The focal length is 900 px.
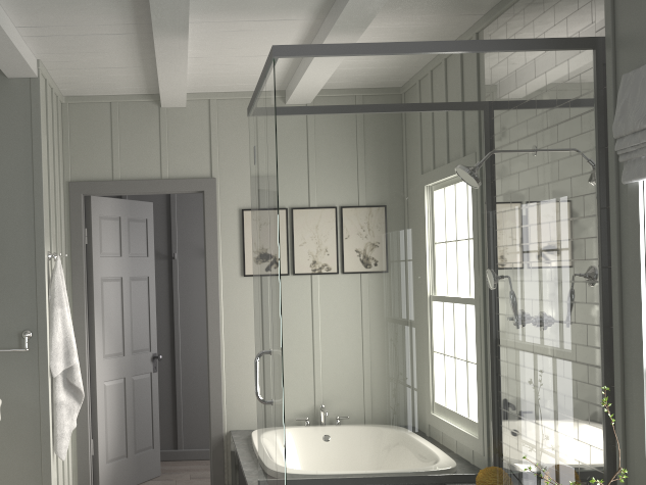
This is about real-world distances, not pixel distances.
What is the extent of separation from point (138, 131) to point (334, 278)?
3165 millimetres

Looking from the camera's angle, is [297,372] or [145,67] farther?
[145,67]

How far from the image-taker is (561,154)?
350 centimetres

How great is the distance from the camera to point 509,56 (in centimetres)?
348

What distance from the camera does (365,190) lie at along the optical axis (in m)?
3.38

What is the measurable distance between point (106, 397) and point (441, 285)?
11.4 feet

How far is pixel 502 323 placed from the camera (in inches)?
135

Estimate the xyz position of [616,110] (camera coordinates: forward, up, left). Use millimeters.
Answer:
(3298, 447, -992)

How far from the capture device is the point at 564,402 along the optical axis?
3.46 m

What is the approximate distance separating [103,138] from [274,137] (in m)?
2.99

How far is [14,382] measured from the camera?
16.1 feet

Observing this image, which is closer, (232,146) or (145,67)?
(145,67)

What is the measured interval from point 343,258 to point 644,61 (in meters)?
1.18

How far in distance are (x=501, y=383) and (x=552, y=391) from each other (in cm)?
19

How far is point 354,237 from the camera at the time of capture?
337 cm

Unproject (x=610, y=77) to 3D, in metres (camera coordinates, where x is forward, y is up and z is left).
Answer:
(3.43, 0.58, -1.01)

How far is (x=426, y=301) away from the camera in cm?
340

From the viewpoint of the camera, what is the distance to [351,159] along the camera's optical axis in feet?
11.1

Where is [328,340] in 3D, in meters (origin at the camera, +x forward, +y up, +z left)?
(3.34, -0.36, -0.02)

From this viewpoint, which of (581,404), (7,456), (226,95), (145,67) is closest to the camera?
(581,404)

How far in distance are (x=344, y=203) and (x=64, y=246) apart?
3.15 meters

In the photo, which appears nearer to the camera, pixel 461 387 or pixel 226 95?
pixel 461 387

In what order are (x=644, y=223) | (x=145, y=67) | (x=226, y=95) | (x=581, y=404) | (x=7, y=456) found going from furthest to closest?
(x=226, y=95), (x=145, y=67), (x=7, y=456), (x=581, y=404), (x=644, y=223)
